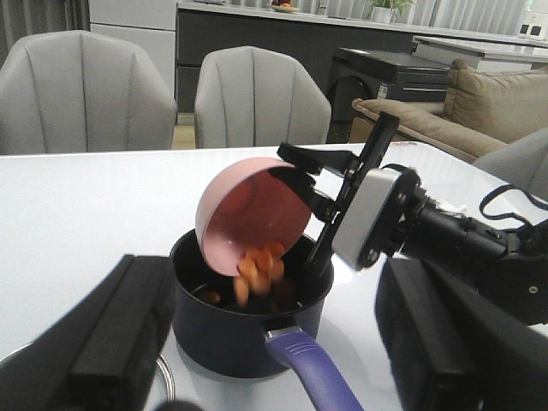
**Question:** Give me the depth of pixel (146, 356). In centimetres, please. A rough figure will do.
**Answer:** 9 centimetres

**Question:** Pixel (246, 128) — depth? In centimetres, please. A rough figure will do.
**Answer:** 144 centimetres

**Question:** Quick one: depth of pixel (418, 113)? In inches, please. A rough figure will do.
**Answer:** 69 inches

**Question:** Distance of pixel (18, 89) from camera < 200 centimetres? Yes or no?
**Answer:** yes

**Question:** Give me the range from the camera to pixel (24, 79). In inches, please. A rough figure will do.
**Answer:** 44 inches

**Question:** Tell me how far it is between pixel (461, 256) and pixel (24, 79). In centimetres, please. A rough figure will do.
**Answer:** 118 centimetres

